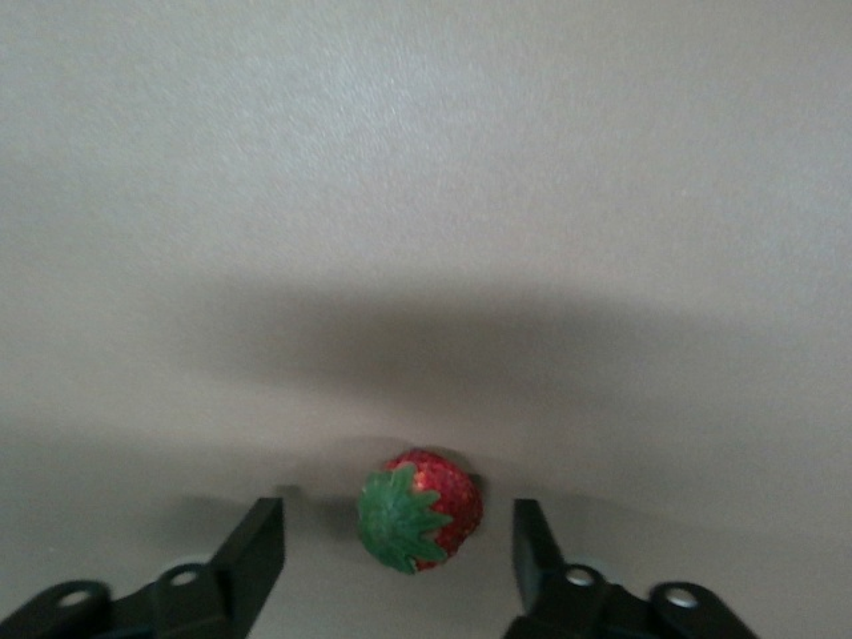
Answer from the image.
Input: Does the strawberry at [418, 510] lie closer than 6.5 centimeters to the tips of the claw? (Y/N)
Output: Y.
